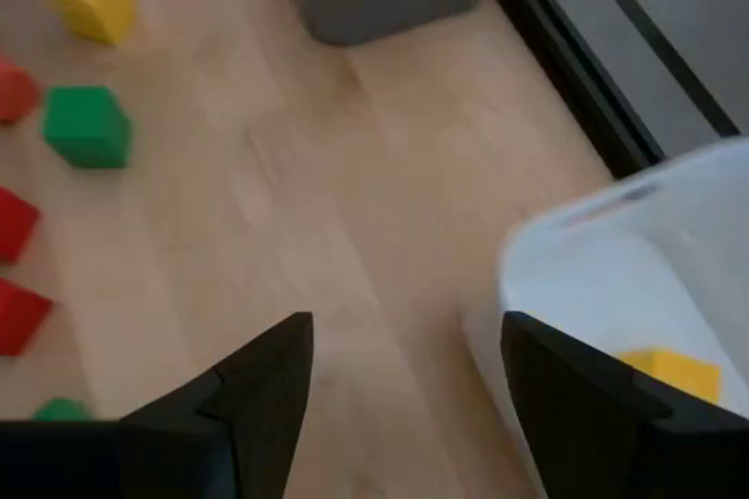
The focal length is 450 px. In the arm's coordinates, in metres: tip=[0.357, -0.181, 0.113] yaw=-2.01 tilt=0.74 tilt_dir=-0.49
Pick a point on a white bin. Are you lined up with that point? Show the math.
White bin: pixel (738, 236)
Spot straight below the gripper: (379, 378)
Offset right in the picture ≈ 0.158 m
Offset up in the picture ≈ 0.057 m
Picture right, in the arm's axes = (cos(yaw), sin(yaw)) = (cos(-2.01), sin(-2.01)) = (-0.425, -0.905)
Picture up, in the arm's axes = (-sin(yaw), cos(yaw)) = (0.905, -0.425)
Move = offset right × picture right + offset up × picture up = 0.158 × (-0.425, -0.905) + 0.057 × (0.905, -0.425) = (-0.016, -0.167) m
Target = tip + move = (0.357, -0.181) + (-0.016, -0.167) = (0.341, -0.348) m
Length of the move = √((-0.016)² + (-0.167)²) = 0.168 m
Lined up (within 0.02 m)? 0.168 ≥ 0.02, so no
